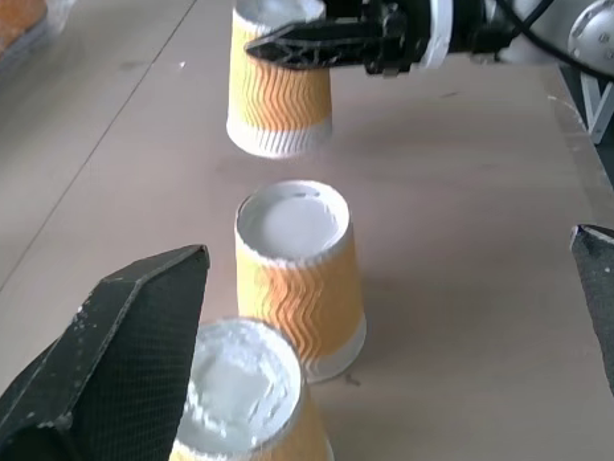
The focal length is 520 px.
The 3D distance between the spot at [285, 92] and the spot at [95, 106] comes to 22 centimeters.
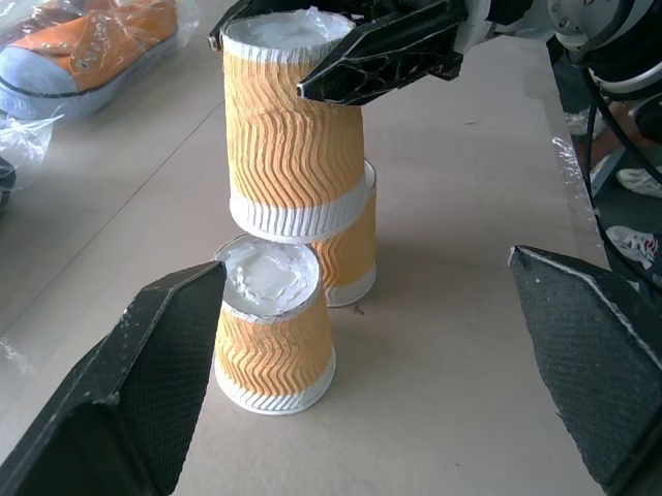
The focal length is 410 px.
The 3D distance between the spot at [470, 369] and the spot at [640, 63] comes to 22 centimeters.
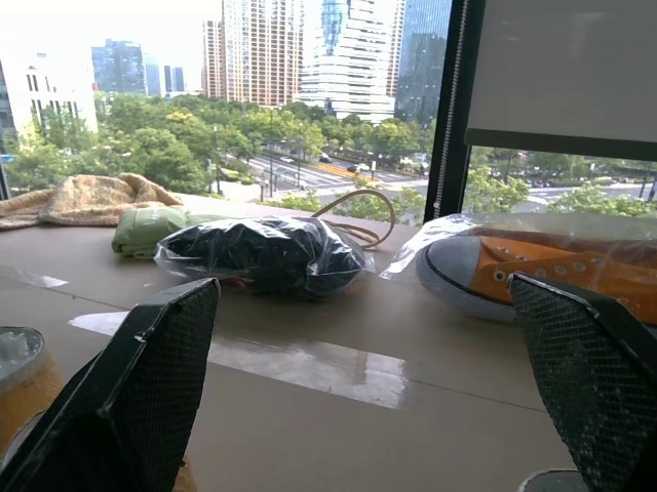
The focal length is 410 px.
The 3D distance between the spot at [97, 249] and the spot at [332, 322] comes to 32 centimeters.
